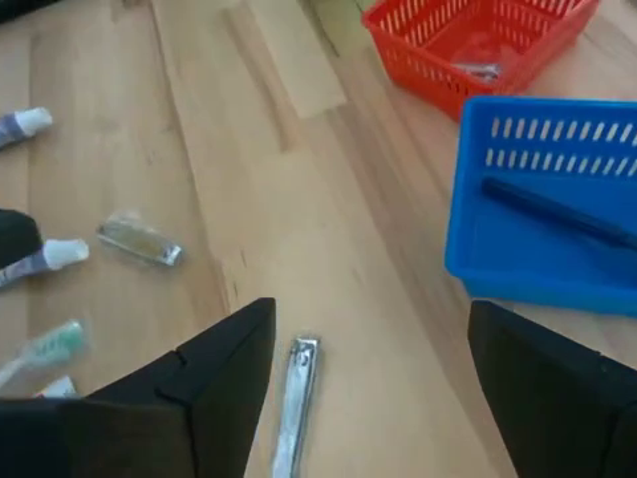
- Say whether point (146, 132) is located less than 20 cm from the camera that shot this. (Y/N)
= N
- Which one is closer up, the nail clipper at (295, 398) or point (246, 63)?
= nail clipper at (295, 398)
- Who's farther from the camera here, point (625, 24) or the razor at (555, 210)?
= point (625, 24)
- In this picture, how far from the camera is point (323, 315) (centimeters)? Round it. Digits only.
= 27
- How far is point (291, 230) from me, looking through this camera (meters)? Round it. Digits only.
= 0.30
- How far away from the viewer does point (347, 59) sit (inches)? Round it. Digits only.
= 14
